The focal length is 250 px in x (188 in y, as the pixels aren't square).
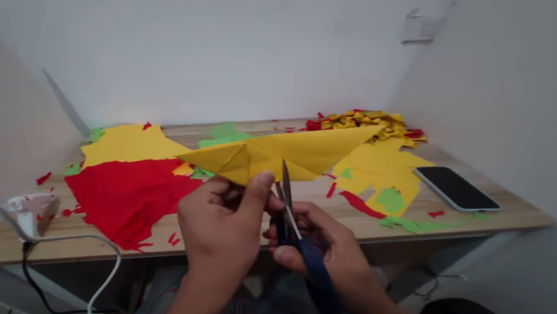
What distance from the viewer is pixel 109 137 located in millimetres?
715

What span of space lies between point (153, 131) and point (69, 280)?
66.3 cm

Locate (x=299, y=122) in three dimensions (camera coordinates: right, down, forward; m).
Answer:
(0.064, -0.151, 0.865)

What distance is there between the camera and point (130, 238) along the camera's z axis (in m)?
0.386

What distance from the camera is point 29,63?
0.603m

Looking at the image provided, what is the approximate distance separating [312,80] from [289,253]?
0.860m

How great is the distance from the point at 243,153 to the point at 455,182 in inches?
22.29

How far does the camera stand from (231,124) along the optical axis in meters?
0.827

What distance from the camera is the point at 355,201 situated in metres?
0.533

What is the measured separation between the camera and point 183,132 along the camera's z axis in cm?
76.2

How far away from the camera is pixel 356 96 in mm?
940

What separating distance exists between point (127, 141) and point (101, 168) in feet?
0.518

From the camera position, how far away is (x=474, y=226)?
0.504m

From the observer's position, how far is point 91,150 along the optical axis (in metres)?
0.631

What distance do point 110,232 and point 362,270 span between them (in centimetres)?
39.6

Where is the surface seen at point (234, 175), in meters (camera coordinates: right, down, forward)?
(-0.034, 0.018, 0.189)

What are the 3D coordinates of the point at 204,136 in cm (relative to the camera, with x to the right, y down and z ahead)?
(-22.5, -8.3, 74.3)
